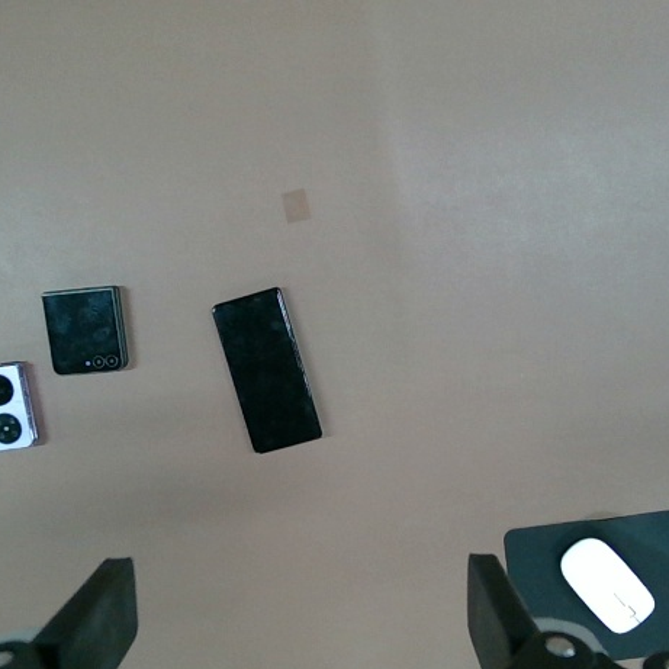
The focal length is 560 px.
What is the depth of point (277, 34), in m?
0.530
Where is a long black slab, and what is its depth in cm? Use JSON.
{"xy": [266, 369], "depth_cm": 56.3}
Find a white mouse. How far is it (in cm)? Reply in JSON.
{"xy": [607, 584], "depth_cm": 57.4}
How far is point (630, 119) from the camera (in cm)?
54.0
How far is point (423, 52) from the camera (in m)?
0.532
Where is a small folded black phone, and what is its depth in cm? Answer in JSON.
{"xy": [84, 330], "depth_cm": 55.4}
